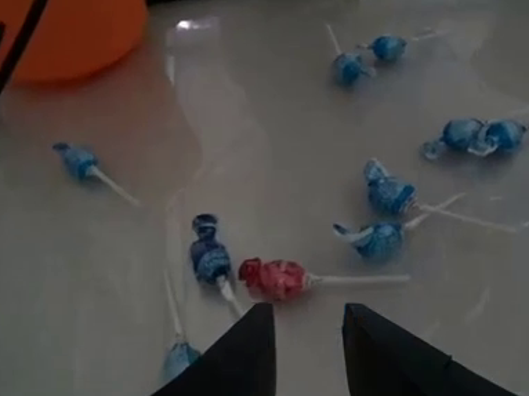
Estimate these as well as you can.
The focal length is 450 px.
**Question:** With image x growing to the right, if the target is the blue lollipop located at (x=209, y=255) and the gripper is at the white stick located at (x=120, y=192), is the error (target x minus gripper x) positive or negative?
**Answer:** positive

**Question:** If the robot must leave behind whichever item appears nearer the bottom of the photo, which of the blue lollipop located at (x=209, y=255) or the small blue-wrapped candy located at (x=391, y=192) does it take?
**Answer:** the small blue-wrapped candy

**Question:** Which direction, left or right, should a viewer glance to move from the white stick located at (x=120, y=192) over to the blue lollipop located at (x=209, y=255) in this picture?
**Answer:** right

